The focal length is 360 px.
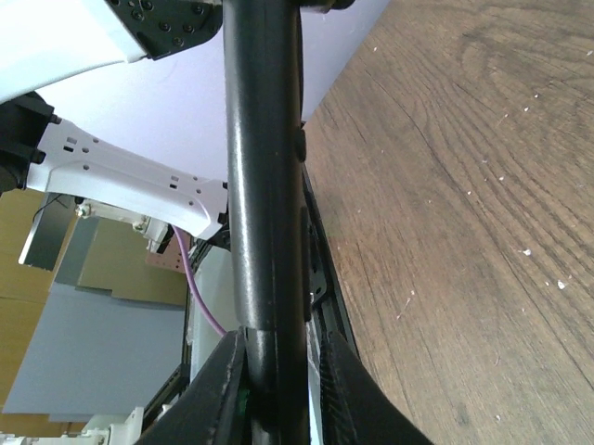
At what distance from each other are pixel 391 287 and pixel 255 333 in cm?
32.3

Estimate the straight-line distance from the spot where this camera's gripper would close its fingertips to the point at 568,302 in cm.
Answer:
22.9

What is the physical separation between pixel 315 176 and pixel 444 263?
297 mm

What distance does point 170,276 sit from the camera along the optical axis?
11.877 feet

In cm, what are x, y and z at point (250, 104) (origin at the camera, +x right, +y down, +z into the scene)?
(-0.8, -2.2, 6.8)

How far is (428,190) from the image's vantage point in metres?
0.37

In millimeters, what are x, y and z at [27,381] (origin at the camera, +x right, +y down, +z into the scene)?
(-2043, 1215, 2734)

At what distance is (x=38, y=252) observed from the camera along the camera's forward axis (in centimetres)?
91.3

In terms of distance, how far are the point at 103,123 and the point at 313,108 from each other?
0.40m

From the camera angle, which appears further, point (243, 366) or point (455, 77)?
point (455, 77)

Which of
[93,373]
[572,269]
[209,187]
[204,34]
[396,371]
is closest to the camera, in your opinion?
[204,34]

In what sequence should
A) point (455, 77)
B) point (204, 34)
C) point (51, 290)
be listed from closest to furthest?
point (204, 34) < point (455, 77) < point (51, 290)

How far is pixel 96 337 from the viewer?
3137 millimetres

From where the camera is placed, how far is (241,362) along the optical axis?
0.08m

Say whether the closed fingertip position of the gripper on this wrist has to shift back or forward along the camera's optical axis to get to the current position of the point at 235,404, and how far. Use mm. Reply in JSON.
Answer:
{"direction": "back", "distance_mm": 29}

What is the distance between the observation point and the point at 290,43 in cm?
6.9

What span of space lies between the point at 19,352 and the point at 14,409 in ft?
1.49

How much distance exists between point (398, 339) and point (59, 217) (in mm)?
988

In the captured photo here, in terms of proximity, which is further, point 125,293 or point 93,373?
point 125,293

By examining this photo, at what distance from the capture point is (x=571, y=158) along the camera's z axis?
261mm

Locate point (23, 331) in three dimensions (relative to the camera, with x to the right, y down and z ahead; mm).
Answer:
(-2268, 912, 2992)

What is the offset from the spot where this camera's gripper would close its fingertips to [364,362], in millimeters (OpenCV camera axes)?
(70, 112, 280)

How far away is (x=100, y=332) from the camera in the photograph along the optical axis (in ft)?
10.44

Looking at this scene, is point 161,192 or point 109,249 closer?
point 161,192

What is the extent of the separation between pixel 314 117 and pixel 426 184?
332 mm

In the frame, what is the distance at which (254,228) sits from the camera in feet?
0.23

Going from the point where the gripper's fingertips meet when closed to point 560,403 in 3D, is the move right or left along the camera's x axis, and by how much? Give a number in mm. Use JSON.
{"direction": "right", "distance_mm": 165}
